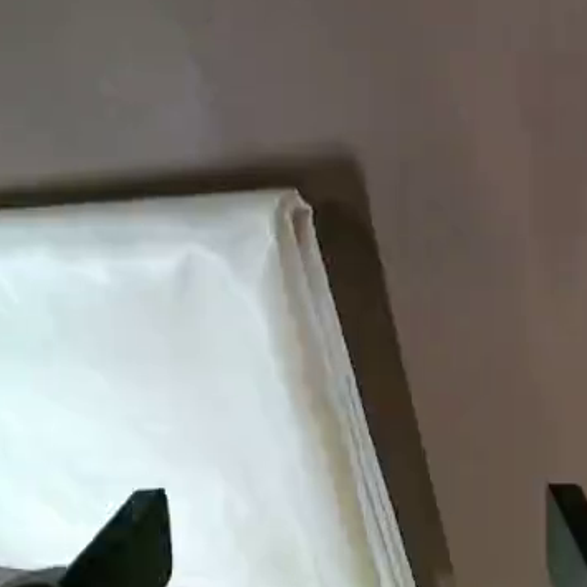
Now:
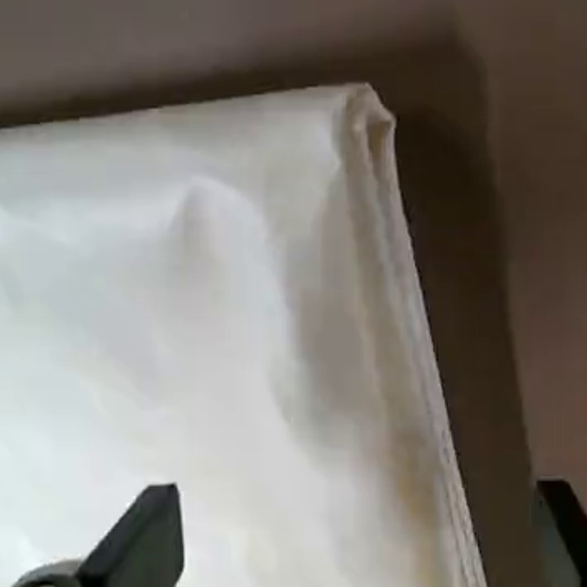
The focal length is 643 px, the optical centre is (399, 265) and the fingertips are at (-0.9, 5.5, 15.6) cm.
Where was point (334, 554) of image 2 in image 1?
[288, 497]
